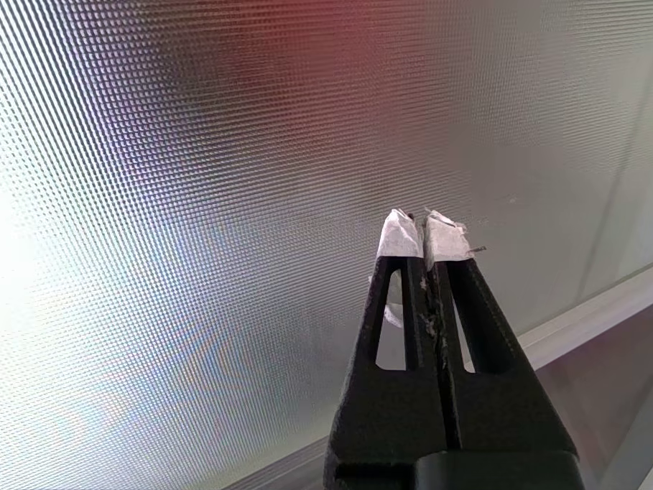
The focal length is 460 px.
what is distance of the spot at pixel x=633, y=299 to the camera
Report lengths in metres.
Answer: That's 0.401 m.
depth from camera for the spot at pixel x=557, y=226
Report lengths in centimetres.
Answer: 34.7 cm.
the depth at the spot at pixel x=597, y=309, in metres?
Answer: Roughly 0.410 m from the viewpoint.
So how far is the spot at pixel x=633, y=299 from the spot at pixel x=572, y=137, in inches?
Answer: Around 7.5 in, point to point.
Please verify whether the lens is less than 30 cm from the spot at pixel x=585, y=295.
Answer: No
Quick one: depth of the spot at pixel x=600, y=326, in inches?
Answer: I'd say 16.4 in.
